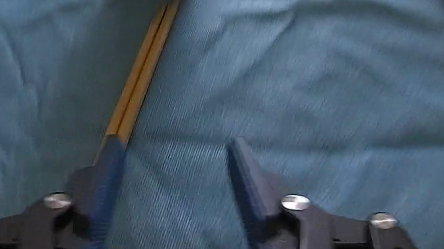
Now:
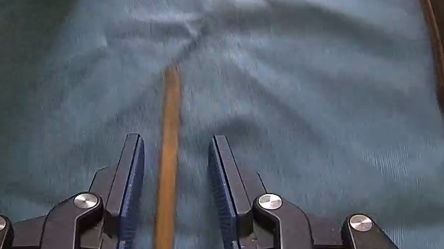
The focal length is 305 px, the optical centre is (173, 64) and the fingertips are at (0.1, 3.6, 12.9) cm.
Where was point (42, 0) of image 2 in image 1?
out of view
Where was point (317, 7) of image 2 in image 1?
[372, 0]
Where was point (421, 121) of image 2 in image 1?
out of view
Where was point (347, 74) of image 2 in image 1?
[398, 46]
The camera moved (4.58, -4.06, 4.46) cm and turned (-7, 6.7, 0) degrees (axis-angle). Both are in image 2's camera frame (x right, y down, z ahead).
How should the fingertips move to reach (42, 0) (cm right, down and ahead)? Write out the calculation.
Same point in image 1: out of view, so can't triangulate
Estimated depth ≈ 18.9 cm
Right of the camera ≈ -8.9 cm
Down from the camera ≈ -4.3 cm
Offset = (right, down, depth) - fingertips = (-8.9, -4.3, 18.9) - (0.1, 3.6, 12.9) = (-9.0, -7.9, 6.0) cm
Between the fingers? no
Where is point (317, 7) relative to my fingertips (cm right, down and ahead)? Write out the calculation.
Same point in image 1: (372, 0)
Lens distortion: too large to triangulate
Estimated depth ≈ 16.3 cm
Right of the camera ≈ 8.5 cm
Down from the camera ≈ -3.4 cm
Offset = (right, down, depth) - fingertips = (8.5, -3.4, 16.3) - (0.1, 3.6, 12.9) = (8.4, -7.0, 3.4) cm
Between the fingers? no
